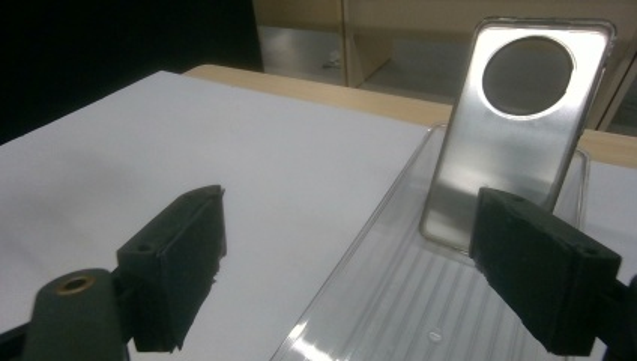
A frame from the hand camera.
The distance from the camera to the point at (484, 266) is 93 mm.
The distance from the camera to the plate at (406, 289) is 222 mm.
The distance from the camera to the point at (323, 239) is 267 mm.
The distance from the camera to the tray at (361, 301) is 221 mm.
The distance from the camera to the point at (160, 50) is 1175 mm.
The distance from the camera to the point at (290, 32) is 2933 mm.
